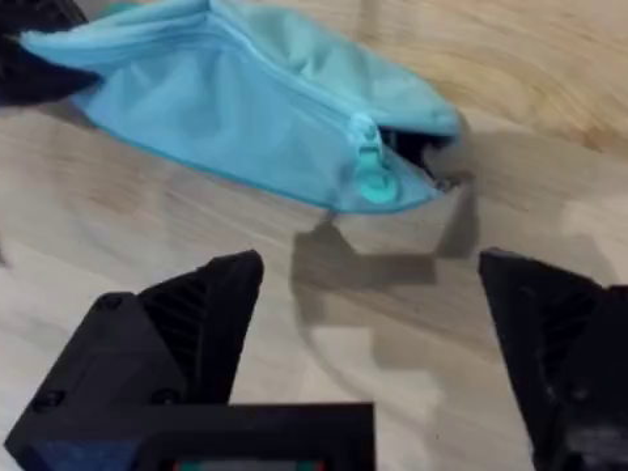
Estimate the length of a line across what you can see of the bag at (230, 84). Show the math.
Real size ≈ 17.3 cm
Edge pixels: (66, 31), (423, 148)
Apparent size = √((423 − 66)² + (148 − 31)²) = 376 px
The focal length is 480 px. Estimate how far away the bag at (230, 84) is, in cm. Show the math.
Depth = focal length × real size / apparent size = 480 × 17.3 / 376 = 22.1 cm
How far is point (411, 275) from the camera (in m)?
0.297
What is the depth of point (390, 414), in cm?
30.8
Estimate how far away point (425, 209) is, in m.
0.291
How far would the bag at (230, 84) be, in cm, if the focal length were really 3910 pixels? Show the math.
Depth = focal length × real size / apparent size = 3910 × 17.3 / 376 = 179.9 cm
